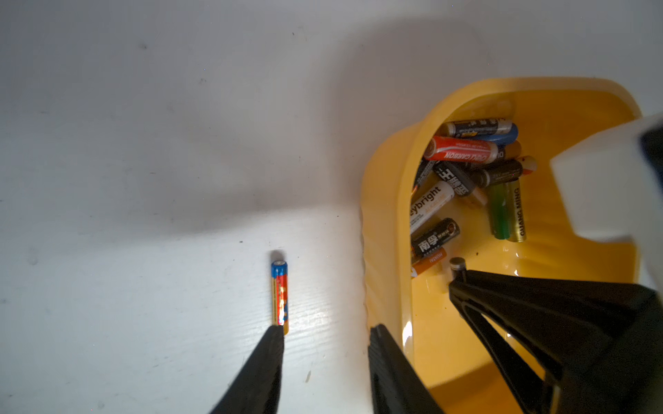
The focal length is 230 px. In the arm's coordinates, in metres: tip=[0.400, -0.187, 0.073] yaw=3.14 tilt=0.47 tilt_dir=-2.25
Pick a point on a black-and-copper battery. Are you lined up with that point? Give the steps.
Black-and-copper battery: pixel (426, 243)
Where the gripper would land: (301, 277)
Gap right in the image ≈ 0.081 m
Gap up in the image ≈ 0.019 m
Image right, in the arm's axes = (cos(yaw), sin(yaw)) = (cos(3.14), sin(3.14)) = (-1.000, 0.002)
Image up, in the arm's axes = (-sin(yaw), cos(yaw)) = (-0.002, -1.000)
Move = gap right × image right + gap up × image up = 0.081 × (-1.000, 0.002) + 0.019 × (-0.002, -1.000) = (-0.081, -0.019) m
Goal = tip + move = (0.400, -0.187) + (-0.081, -0.019) = (0.319, -0.206) m
Distance to move = √((-0.081)² + (-0.019)²) = 0.083 m
Lined up (within 0.02 m)? 0.083 ≥ 0.02, so no
